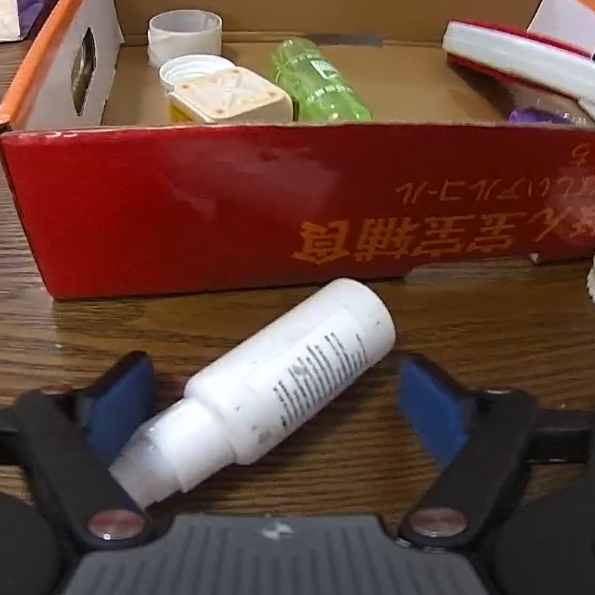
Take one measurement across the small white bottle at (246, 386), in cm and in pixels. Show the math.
Physical span ≈ 2.7 cm
Edges: (223, 356), (284, 437)
Span in the image = √((284 - 223)² + (437 - 356)²) = 101 px
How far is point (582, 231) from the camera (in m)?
0.202
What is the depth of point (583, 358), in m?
0.179
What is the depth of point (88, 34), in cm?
25.7
